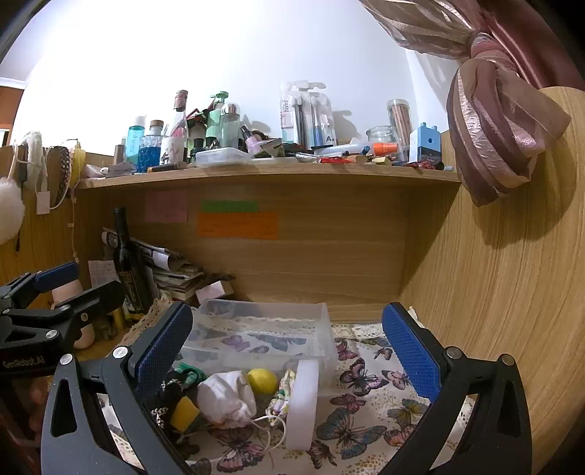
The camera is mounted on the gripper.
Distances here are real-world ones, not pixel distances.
[request] how far between the point at (298, 291) and the point at (467, 243)
Tell me briefly.
[reply] 40.1 centimetres or so.
[request] Report the depth value at the point at (136, 135). Tell me briefly.
[reply] Its depth is about 40.7 centimetres.
[request] What distance is there between the point at (122, 373) and the point at (136, 135)? Tell me briefly.
[reply] It comes to 55.5 centimetres.
[request] does the point at (298, 291) exceed 100 centimetres in distance from the camera
Reply YES or NO.
[reply] NO.
[request] Tell me if the point at (249, 354) is beyond 70 centimetres from the camera. Reply YES or NO.
[reply] NO.
[request] Work out how far the point at (478, 224) is from the camera's viewpoint. Tell me briefly.
[reply] Its depth is about 23.6 centimetres.
